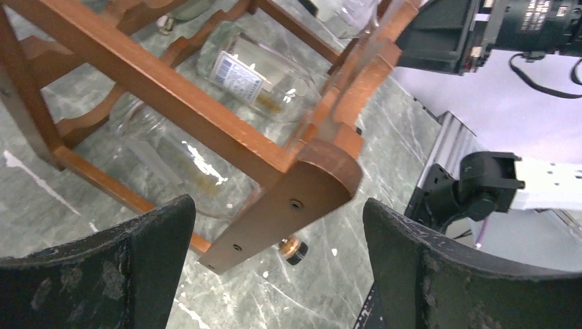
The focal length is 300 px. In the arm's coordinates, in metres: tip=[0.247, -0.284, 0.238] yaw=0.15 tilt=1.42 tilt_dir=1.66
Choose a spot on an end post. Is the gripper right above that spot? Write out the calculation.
End post: at (295, 199)
Where the gripper would land: (278, 201)
Gap right in the image ≈ 0.006 m
Gap up in the image ≈ -0.001 m
Image right, in the arm's axes = (cos(yaw), sin(yaw)) = (cos(0.15), sin(0.15)) = (0.989, 0.149)
Image up, in the arm's axes = (-sin(yaw), cos(yaw)) = (-0.149, 0.989)
Move = gap right × image right + gap up × image up = 0.006 × (0.989, 0.149) + (-0.001) × (-0.149, 0.989) = (0.006, 0.000) m
Target = tip + move = (0.247, -0.284) + (0.006, 0.000) = (0.253, -0.284) m
Length of the move = √(0.006² + 0.000²) = 0.006 m
Lined up (within 0.02 m)? 0.006 < 0.02, so yes
